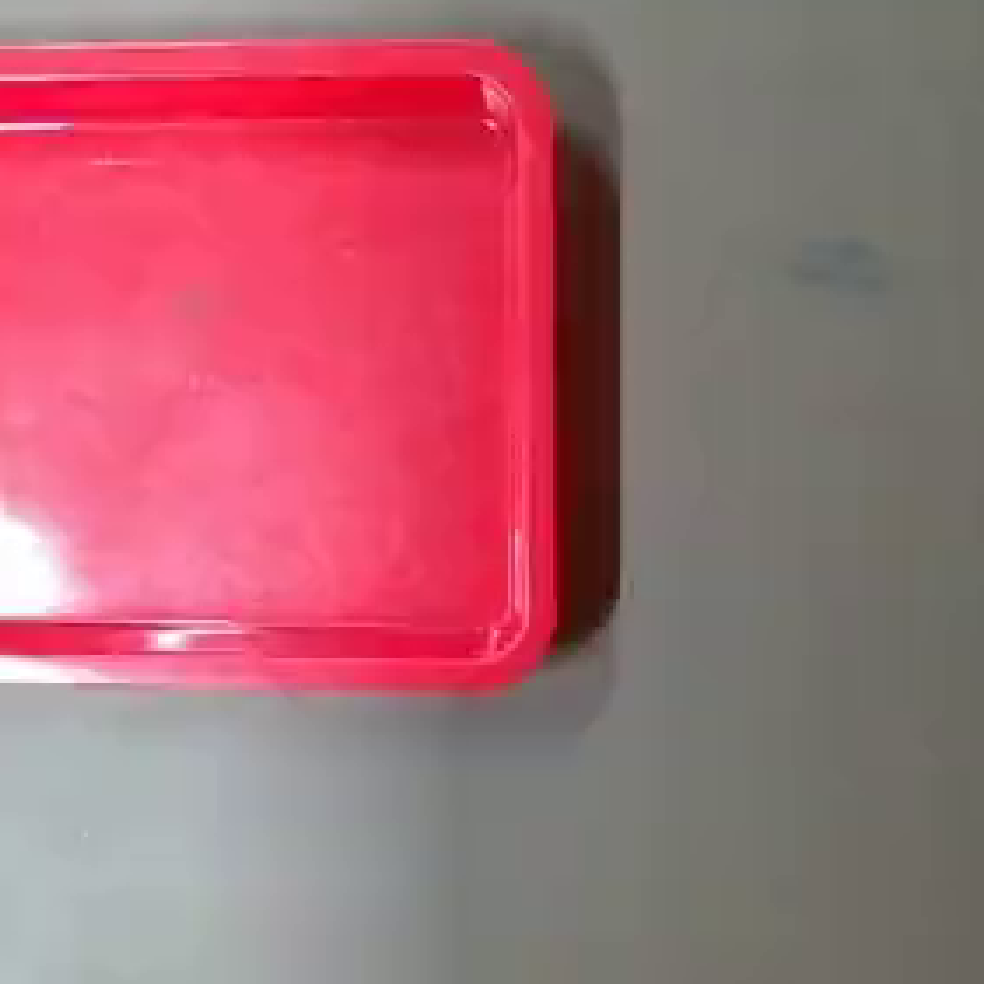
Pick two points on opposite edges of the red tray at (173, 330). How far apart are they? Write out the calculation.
Real size ~ 26.0 cm
Opposite edges: (162, 47), (162, 681)
Apparent size = 681 - 47 = 634 px
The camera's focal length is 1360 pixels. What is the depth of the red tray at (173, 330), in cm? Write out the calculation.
Depth = focal length * real size / apparent size = 1360 * 26.0 / 634 = 55.8 cm
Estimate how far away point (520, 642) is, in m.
0.567
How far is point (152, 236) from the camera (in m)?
0.582
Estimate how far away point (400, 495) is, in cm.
59.2
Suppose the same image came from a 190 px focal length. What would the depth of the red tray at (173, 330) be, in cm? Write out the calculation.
Depth = focal length * real size / apparent size = 190 * 26.0 / 634 = 7.8 cm
